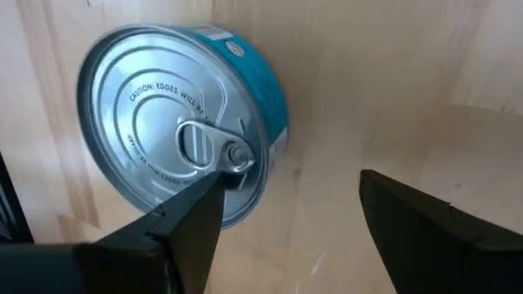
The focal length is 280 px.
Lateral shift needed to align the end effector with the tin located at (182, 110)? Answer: left by 39 mm
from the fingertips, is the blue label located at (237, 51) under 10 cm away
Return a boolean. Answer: true
